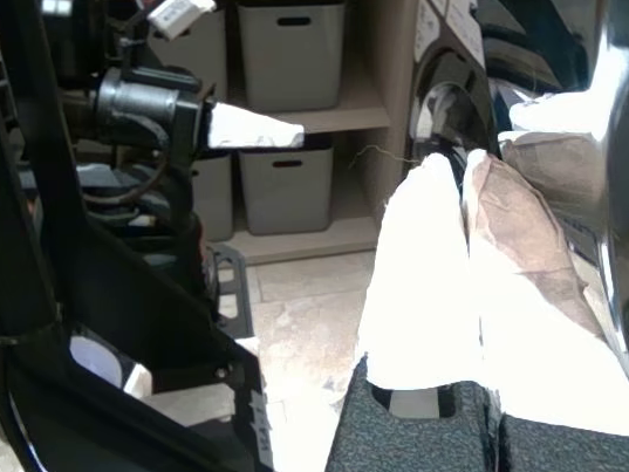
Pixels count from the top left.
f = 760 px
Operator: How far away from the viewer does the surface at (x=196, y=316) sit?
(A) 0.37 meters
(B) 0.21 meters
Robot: A
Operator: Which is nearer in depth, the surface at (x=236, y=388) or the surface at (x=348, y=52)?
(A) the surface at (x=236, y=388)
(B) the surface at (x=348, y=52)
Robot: A
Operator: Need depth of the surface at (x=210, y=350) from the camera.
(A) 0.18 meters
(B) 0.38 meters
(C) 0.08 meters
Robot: B
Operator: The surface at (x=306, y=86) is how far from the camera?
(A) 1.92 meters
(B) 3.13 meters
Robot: A
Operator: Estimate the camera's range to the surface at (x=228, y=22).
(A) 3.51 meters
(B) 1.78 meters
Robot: B
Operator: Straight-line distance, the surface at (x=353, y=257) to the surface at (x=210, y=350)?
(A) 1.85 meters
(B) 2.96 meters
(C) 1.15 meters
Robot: A
